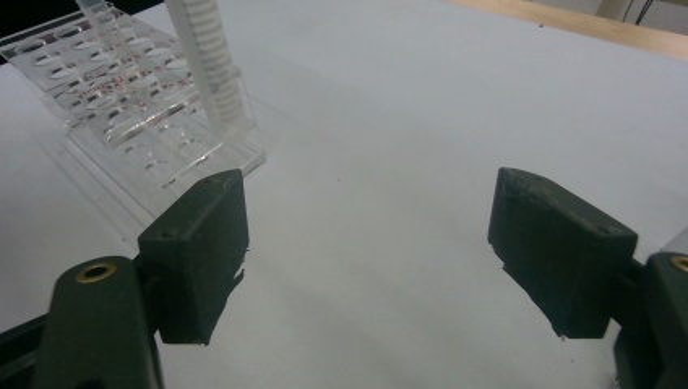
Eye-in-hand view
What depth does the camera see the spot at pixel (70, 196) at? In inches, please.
That's 9.3 inches.
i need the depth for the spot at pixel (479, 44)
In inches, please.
It's 13.3 inches away.
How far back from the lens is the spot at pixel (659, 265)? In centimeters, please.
6.3 centimeters.
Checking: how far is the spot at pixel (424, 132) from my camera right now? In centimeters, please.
The spot at pixel (424, 132) sits about 26.1 centimeters away.
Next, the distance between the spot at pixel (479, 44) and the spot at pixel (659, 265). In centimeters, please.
approx 32.4 centimeters
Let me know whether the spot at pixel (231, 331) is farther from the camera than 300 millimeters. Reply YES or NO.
NO
